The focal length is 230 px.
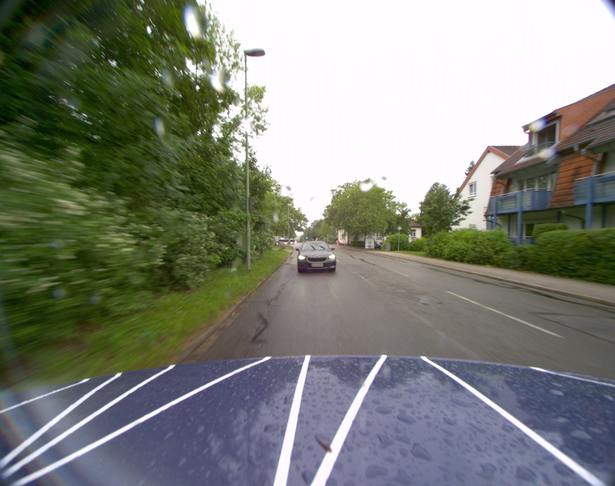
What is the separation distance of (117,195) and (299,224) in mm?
54254

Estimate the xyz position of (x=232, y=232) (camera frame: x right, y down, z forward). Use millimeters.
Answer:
(-2893, -388, 8736)

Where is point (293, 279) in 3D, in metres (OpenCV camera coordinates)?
(-0.61, 1.57, 9.75)

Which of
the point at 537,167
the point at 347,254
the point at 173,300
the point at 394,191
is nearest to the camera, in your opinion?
the point at 173,300

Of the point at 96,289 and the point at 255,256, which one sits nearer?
the point at 96,289

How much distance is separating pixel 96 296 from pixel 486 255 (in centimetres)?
1583

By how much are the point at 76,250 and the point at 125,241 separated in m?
1.60

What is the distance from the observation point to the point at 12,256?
2067 mm

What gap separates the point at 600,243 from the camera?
24.2 feet

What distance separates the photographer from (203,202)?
8.06 meters

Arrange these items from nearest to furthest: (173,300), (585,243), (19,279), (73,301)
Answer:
1. (19,279)
2. (73,301)
3. (173,300)
4. (585,243)

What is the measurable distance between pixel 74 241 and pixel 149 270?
3.96ft

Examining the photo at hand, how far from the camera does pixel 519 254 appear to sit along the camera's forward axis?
410 inches

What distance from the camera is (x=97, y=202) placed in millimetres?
3912

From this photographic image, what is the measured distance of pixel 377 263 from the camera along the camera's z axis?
16.1 metres

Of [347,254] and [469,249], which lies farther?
[347,254]

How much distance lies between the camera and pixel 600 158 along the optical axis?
10.6 meters

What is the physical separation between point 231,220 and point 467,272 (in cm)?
1118

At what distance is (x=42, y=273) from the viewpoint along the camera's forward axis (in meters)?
2.08

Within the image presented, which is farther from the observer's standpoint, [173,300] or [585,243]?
[585,243]

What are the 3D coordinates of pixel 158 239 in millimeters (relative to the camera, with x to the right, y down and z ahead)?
(-2937, -67, 4468)

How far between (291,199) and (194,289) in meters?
42.6

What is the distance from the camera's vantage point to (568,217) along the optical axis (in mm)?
11560
